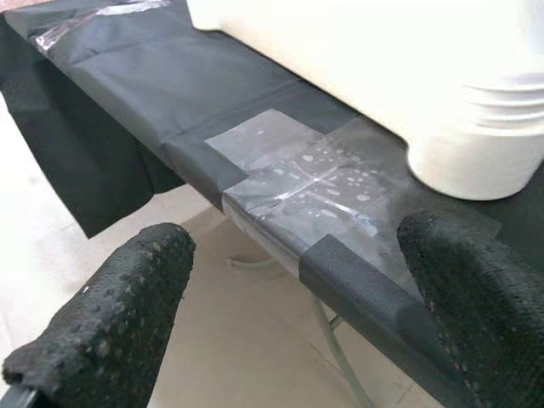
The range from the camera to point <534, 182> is 17.0 cm.
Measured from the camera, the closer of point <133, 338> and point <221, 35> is point <133, 338>.
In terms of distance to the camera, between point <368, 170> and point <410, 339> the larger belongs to point <368, 170>.
